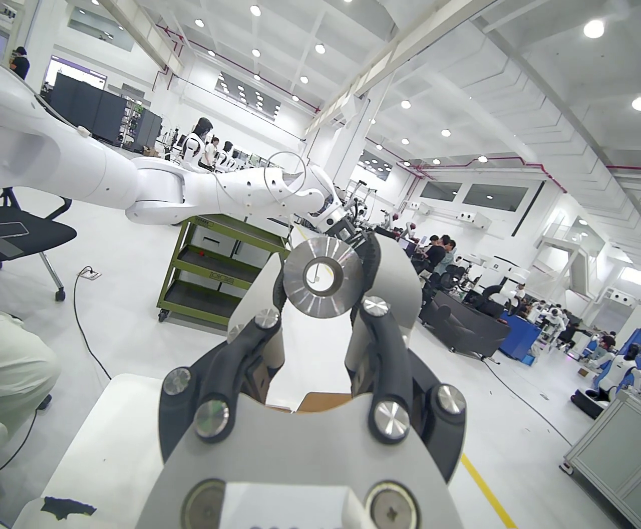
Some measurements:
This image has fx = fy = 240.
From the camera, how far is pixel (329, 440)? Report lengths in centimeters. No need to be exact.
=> 6
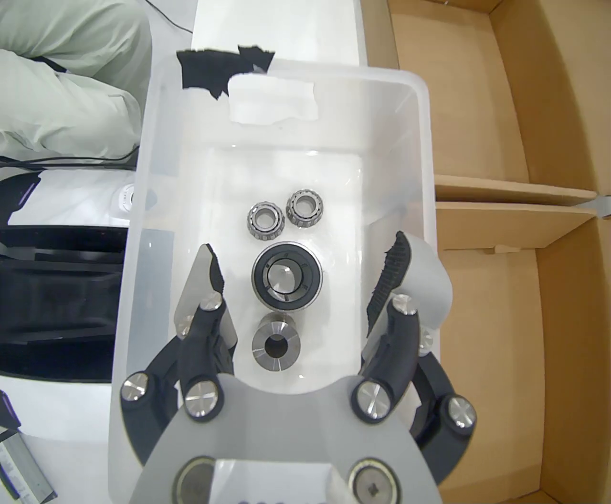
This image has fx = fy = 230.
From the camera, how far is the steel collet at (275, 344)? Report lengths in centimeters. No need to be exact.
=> 18
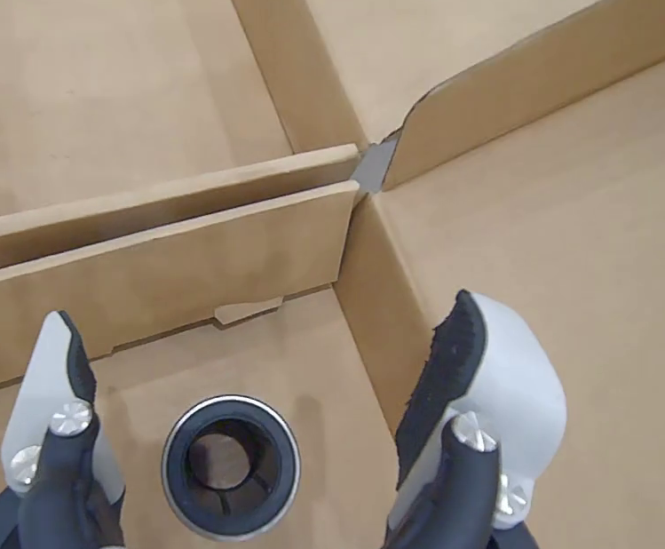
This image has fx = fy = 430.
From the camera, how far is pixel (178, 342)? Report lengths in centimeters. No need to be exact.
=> 22
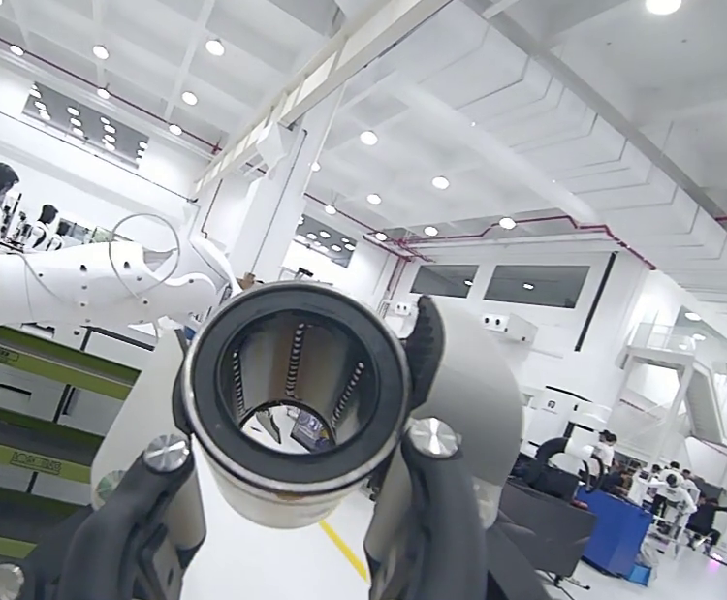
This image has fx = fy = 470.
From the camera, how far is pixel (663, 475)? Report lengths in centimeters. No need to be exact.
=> 550
